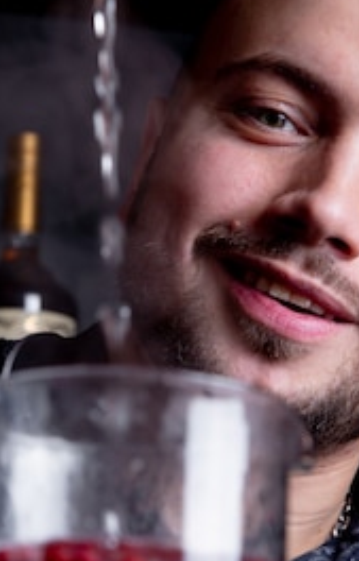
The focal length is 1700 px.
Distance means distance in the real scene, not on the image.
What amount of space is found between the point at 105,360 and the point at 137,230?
0.40 ft

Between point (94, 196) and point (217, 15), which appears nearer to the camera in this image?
point (217, 15)

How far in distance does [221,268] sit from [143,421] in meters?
0.85

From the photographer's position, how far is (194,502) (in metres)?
0.60

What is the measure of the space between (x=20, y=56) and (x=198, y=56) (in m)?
0.51

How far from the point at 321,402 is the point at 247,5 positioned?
0.41m

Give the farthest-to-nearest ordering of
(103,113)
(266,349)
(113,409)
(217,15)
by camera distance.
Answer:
(103,113), (217,15), (266,349), (113,409)

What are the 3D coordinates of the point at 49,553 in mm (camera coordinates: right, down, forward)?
(-46, 96, 592)

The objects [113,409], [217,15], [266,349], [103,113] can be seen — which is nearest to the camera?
[113,409]

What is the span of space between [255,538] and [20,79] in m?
1.57

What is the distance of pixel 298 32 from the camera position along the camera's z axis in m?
1.55

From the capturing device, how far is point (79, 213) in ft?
6.89

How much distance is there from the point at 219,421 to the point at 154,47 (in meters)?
1.59

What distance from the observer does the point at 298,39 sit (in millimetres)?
1548

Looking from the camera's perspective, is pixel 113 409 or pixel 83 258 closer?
pixel 113 409

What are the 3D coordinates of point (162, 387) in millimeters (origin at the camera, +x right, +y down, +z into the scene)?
(-6, 38, 597)

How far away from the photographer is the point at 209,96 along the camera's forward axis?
1574mm

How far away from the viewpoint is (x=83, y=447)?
0.60 metres

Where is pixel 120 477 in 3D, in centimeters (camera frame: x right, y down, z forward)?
(-2, 7, 60)

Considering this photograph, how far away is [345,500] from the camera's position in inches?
64.2

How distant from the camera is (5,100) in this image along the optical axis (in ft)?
6.98

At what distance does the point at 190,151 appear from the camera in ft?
5.02

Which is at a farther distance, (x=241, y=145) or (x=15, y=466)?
(x=241, y=145)
